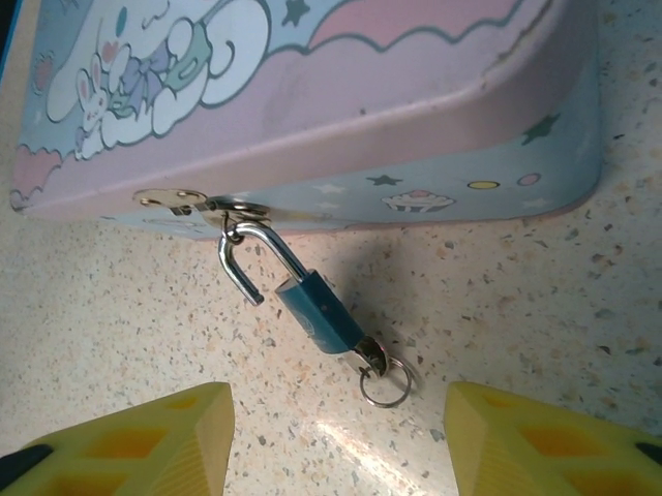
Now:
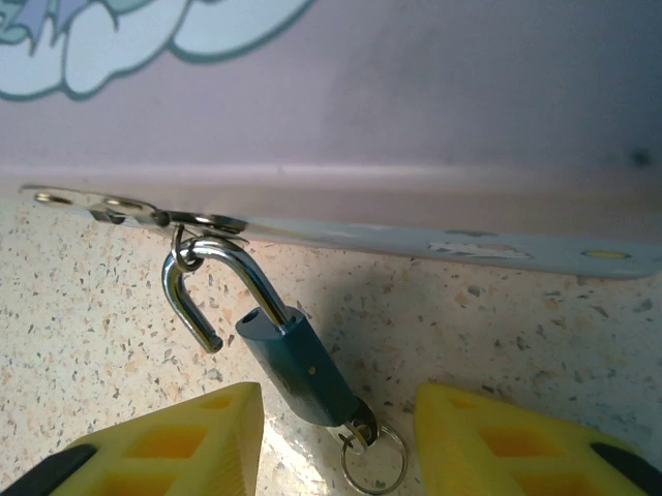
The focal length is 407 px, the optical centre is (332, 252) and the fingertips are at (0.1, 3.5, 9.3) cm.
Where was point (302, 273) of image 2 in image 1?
[326, 254]
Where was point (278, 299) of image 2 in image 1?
[298, 261]
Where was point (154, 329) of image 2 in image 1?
[224, 315]
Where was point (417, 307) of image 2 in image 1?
[409, 264]
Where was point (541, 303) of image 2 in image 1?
[498, 245]
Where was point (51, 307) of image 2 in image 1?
[151, 312]
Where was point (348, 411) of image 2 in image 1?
[358, 339]
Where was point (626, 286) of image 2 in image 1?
[558, 221]
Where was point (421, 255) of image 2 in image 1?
[403, 221]
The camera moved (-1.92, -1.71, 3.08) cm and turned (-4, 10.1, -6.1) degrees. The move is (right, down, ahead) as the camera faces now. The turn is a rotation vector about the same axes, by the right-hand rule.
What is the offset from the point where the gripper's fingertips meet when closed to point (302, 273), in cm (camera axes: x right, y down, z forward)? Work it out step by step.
Match in image 1: (326, 254)
Lens distortion: small
Corrected for the turn = (326, 254) rotated by (4, -10.1, 6.1) degrees = (255, 221)
Disparity in y = 221 - 273 = -52 px
Pixels from centre = 221 - 252 = -31 px
Depth = (focal length × move down - pixels from centre × move ahead) / disparity = (407 × (-1.71) - (-31) × 3.08) / (-52) = (-695.97 - (-95.48)) / (-52) = -600.49 / (-52) = 11.5 cm
Right of the camera = (x - centre x) × depth / focal length = (302 - 332) × 11.5 / 407 = -0.8 cm
Down from the camera = (y - centre y) × depth / focal length = (273 - 252) × 11.5 / 407 = 0.6 cm
Offset = (right, down, depth) - fingertips = (-0.8, 0.6, 11.5) - (0.1, 3.5, 9.3) = (-0.9, -2.9, 2.2) cm
Would closing now pinch that exact spot? no
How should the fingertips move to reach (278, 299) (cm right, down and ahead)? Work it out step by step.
Match in image 1: (298, 261)
Lens distortion: small
Corrected for the turn = (298, 261) rotated by (4, -10.1, 6.1) degrees = (225, 225)
Disparity in y = 225 - 299 = -74 px
Pixels from centre = 225 - 252 = -27 px
Depth = (focal length × move down - pixels from centre × move ahead) / disparity = (407 × (-1.71) - (-27) × 3.08) / (-74) = (-695.97 - (-83.16)) / (-74) = -612.81 / (-74) = 8.3 cm
Right of the camera = (x - centre x) × depth / focal length = (278 - 332) × 8.3 / 407 = -1.1 cm
Down from the camera = (y - centre y) × depth / focal length = (299 - 252) × 8.3 / 407 = 1.0 cm
Offset = (right, down, depth) - fingertips = (-1.1, 1.0, 8.3) - (0.1, 3.5, 9.3) = (-1.2, -2.5, -1.0) cm
Would closing now pinch that exact spot? no
